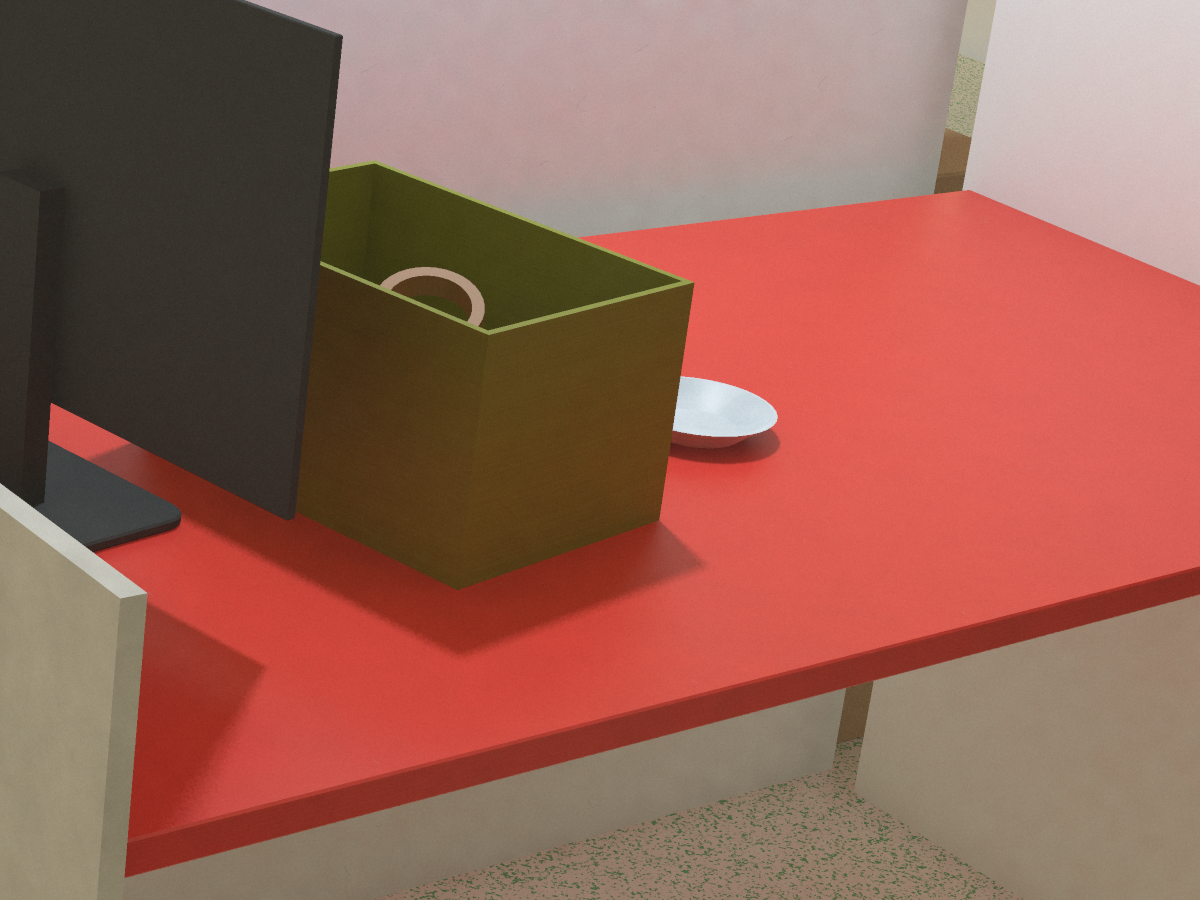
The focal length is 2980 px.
The photo places the point at x=1021, y=612 at a depth of 2.52 m.
Relative to the point at x=606, y=466, the point at x=925, y=88 is further back by 1.22 m.
The depth of the plate at x=718, y=414 is 2.85 m.
The monitor at x=159, y=247 lies at roughly 2.28 m from the camera.
From the lens, the point at x=611, y=430 is about 2.50 m away.
